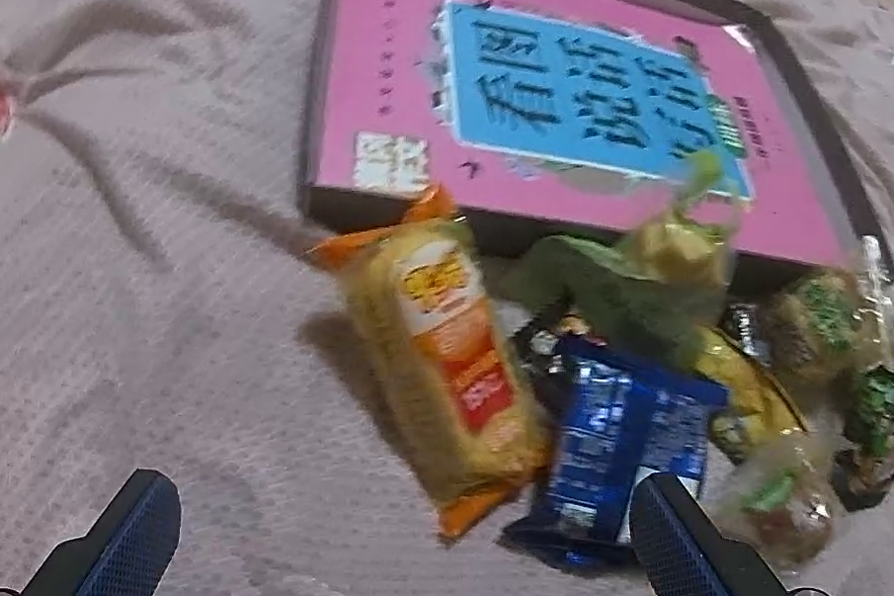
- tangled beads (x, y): not visible
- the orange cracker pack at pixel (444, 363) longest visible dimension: 0.092 metres
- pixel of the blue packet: (620, 444)
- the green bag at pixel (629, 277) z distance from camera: 0.199 metres
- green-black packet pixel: (882, 415)
